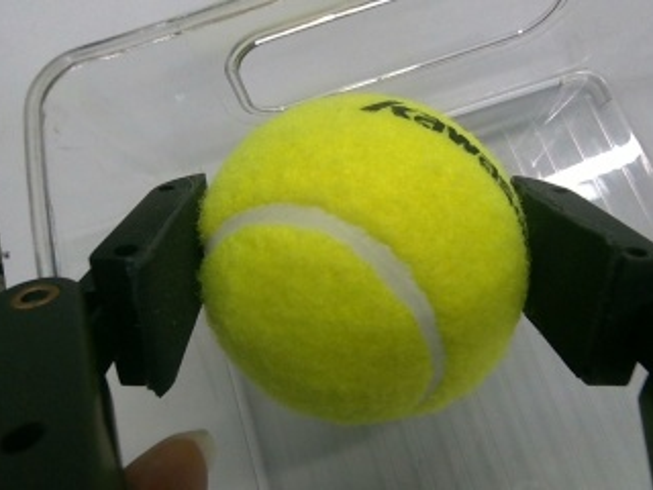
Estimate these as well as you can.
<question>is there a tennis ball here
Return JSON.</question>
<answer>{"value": true}</answer>
